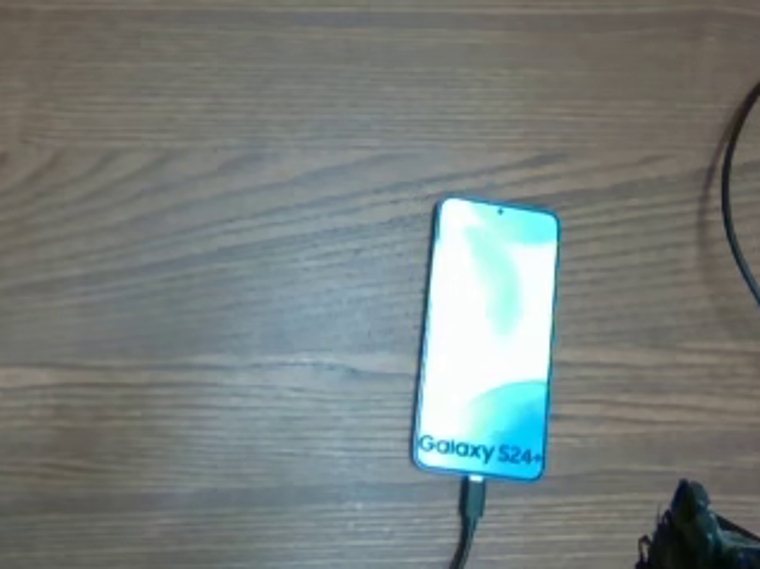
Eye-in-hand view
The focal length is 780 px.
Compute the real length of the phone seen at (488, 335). 15.6 centimeters
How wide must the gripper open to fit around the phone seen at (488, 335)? 7.6 centimeters
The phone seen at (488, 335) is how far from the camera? 44.6 centimeters
